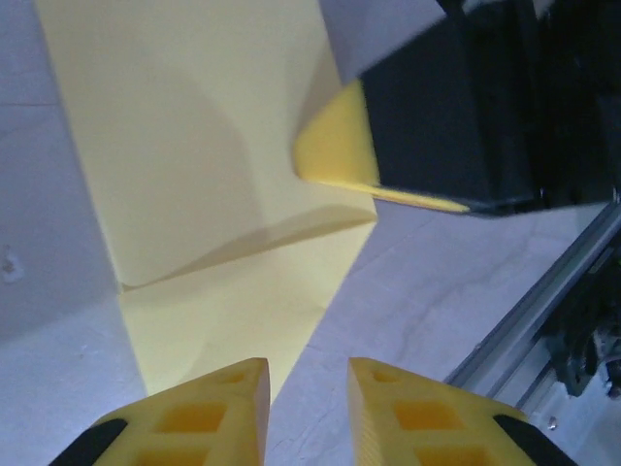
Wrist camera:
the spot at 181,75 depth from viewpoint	0.147m
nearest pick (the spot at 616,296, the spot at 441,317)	the spot at 441,317
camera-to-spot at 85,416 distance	0.131m
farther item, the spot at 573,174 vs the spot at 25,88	the spot at 25,88
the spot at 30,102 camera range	0.123m
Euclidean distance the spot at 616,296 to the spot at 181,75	0.365m
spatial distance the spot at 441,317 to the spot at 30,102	0.220m
